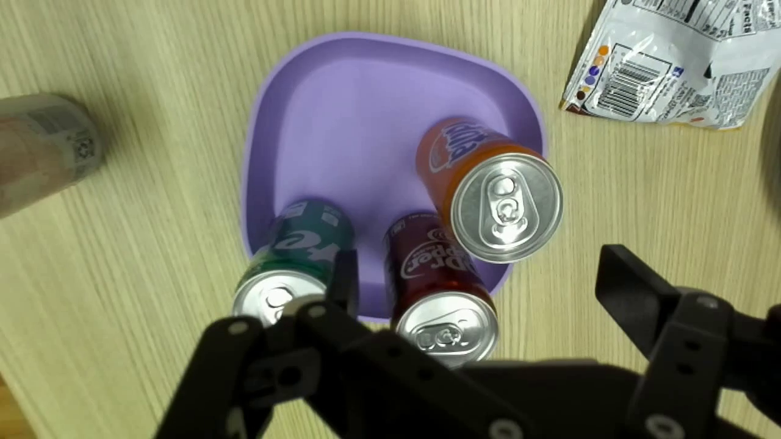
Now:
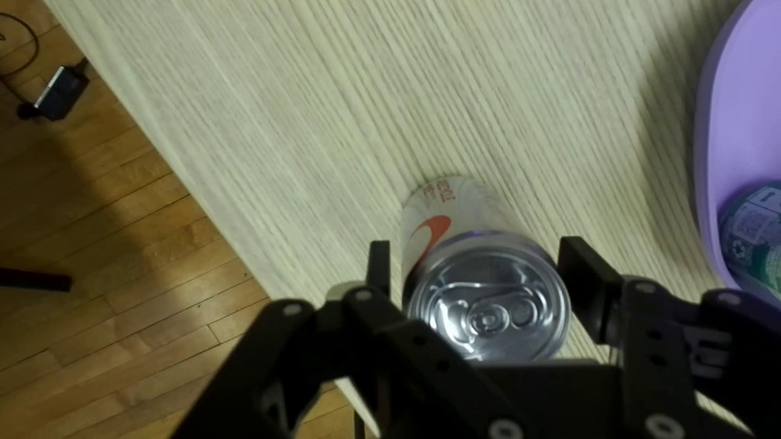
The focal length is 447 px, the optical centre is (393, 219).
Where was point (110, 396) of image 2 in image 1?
out of view
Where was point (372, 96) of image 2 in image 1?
out of view
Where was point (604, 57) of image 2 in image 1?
[220, 23]
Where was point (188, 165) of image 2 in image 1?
out of view
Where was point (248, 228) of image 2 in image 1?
out of view
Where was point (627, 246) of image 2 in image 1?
[216, 188]
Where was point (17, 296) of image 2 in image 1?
out of view
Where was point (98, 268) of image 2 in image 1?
out of view
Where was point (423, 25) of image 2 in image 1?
out of view
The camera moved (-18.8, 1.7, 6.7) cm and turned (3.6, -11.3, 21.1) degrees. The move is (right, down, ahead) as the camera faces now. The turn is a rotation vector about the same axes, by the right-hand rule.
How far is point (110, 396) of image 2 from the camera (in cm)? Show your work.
In image 1: out of view, so can't triangulate
Depth ~ 111.9 cm
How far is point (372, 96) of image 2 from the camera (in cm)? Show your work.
In image 1: out of view, so can't triangulate
Depth ~ 23.1 cm
